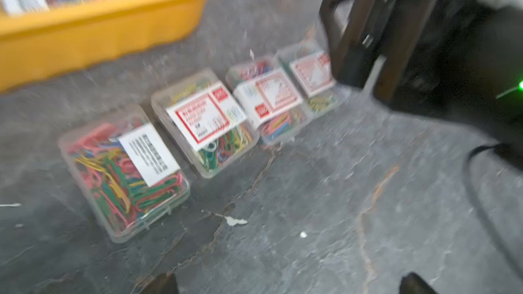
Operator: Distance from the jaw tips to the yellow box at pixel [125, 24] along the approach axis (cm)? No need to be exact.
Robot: 13
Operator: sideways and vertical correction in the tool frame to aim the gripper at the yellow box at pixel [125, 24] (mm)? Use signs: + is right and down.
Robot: (-108, -56)
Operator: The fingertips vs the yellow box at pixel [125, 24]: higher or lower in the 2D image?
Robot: lower
